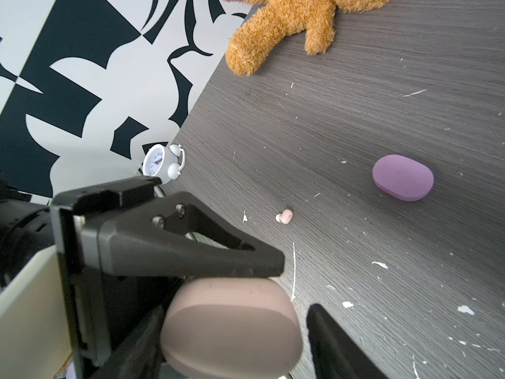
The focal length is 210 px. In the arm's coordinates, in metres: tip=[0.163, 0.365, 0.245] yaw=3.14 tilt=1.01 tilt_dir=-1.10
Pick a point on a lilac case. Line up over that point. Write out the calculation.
Lilac case: at (403, 177)
Where the gripper would land: (235, 314)
Gap right in the image ~ 0.089 m
Gap up in the image ~ 0.116 m
Image right, in the arm's axes = (cos(yaw), sin(yaw)) = (cos(3.14), sin(3.14)) = (-1.000, 0.002)
Image up, in the arm's axes = (-sin(yaw), cos(yaw)) = (-0.002, -1.000)
Move = gap right * image right + gap up * image up = 0.089 * (-1.000, 0.002) + 0.116 * (-0.002, -1.000) = (-0.089, -0.116) m
Target = tip + move = (0.163, 0.365) + (-0.089, -0.116) = (0.074, 0.249) m
Distance to move = sqrt((-0.089)**2 + (-0.116)**2) = 0.146 m
Lined up before moving (within 0.02 m)? 0.146 >= 0.02, so no
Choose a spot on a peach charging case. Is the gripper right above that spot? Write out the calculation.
Peach charging case: at (230, 327)
Where the gripper would land: (235, 314)
Gap right in the image ~ 0.006 m (as if seen from straight overhead; perspective puts the point's pixel left of the landing spot)
Gap up in the image ~ -0.003 m
Image right, in the arm's axes = (cos(yaw), sin(yaw)) = (cos(3.14), sin(3.14)) = (-1.000, 0.002)
Image up, in the arm's axes = (-sin(yaw), cos(yaw)) = (-0.002, -1.000)
Move = gap right * image right + gap up * image up = 0.006 * (-1.000, 0.002) + (-0.003) * (-0.002, -1.000) = (-0.006, 0.003) m
Target = tip + move = (0.163, 0.365) + (-0.006, 0.003) = (0.157, 0.368) m
Distance to move = sqrt((-0.006)**2 + 0.003**2) = 0.007 m
Lined up (within 0.02 m)? 0.007 < 0.02, so yes
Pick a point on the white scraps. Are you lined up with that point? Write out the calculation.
White scraps: at (380, 264)
Where the gripper would land: (235, 314)
Gap right in the image ~ 0.046 m
Gap up in the image ~ 0.031 m
Image right, in the arm's axes = (cos(yaw), sin(yaw)) = (cos(3.14), sin(3.14)) = (-1.000, 0.002)
Image up, in the arm's axes = (-sin(yaw), cos(yaw)) = (-0.002, -1.000)
Move = gap right * image right + gap up * image up = 0.046 * (-1.000, 0.002) + 0.031 * (-0.002, -1.000) = (-0.046, -0.031) m
Target = tip + move = (0.163, 0.365) + (-0.046, -0.031) = (0.117, 0.334) m
Distance to move = sqrt((-0.046)**2 + (-0.031)**2) = 0.055 m
Lined up (within 0.02 m)? 0.055 >= 0.02, so no
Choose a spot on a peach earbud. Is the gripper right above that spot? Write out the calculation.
Peach earbud: at (285, 216)
Where the gripper would land: (235, 314)
Gap right in the image ~ -0.062 m (as if seen from straight overhead; perspective puts the point's pixel right of the landing spot)
Gap up in the image ~ 0.101 m
Image right, in the arm's axes = (cos(yaw), sin(yaw)) = (cos(3.14), sin(3.14)) = (-1.000, 0.002)
Image up, in the arm's axes = (-sin(yaw), cos(yaw)) = (-0.002, -1.000)
Move = gap right * image right + gap up * image up = -0.062 * (-1.000, 0.002) + 0.101 * (-0.002, -1.000) = (0.062, -0.101) m
Target = tip + move = (0.163, 0.365) + (0.062, -0.101) = (0.225, 0.264) m
Distance to move = sqrt(0.062**2 + (-0.101)**2) = 0.119 m
Lined up (within 0.02 m)? 0.119 >= 0.02, so no
